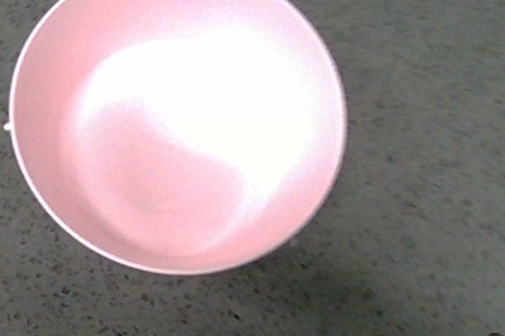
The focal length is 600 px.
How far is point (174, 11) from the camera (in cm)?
24.2
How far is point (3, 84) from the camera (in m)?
0.255
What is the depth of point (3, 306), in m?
0.234
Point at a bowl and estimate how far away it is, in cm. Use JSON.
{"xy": [179, 122], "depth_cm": 25.7}
